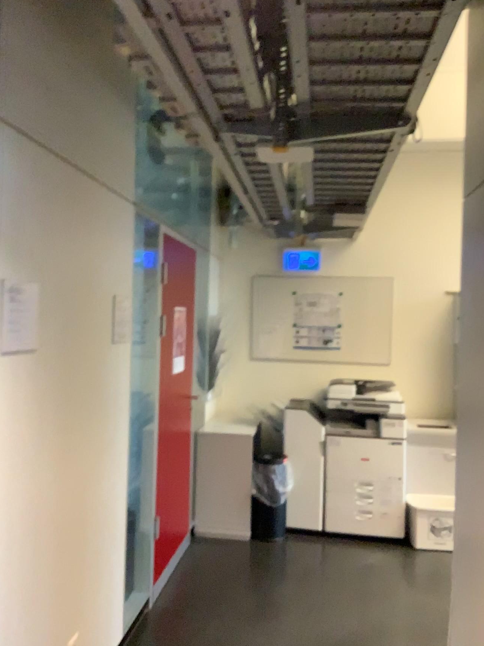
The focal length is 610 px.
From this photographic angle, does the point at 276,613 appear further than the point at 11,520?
Yes

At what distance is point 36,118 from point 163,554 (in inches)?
105

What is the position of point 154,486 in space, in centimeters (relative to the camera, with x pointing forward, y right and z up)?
(341, -49, -91)

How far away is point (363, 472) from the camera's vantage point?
4569 mm

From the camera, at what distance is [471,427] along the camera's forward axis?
100.0 inches

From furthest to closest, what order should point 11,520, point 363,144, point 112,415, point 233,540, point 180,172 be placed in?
point 180,172
point 233,540
point 112,415
point 363,144
point 11,520

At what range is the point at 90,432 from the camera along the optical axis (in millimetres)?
2458

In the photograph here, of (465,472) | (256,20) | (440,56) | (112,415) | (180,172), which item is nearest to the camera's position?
(440,56)

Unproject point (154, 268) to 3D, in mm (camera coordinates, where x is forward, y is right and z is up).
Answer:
(3344, -481, 299)

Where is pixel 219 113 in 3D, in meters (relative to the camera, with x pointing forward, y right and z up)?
(2.09, -0.08, 0.72)

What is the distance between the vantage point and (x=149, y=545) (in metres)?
3.40

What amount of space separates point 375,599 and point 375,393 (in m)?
1.63

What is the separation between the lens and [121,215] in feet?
9.15

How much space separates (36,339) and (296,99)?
114 cm

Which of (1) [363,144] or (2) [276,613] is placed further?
(2) [276,613]

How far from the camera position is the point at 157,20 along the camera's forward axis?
149cm

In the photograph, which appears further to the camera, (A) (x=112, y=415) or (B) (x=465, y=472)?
(A) (x=112, y=415)

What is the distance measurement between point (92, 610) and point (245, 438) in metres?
2.13

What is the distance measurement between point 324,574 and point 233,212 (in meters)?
2.53

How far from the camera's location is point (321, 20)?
147cm

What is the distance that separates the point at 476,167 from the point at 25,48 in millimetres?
1886

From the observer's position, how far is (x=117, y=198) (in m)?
2.75

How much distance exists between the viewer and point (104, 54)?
8.13 feet
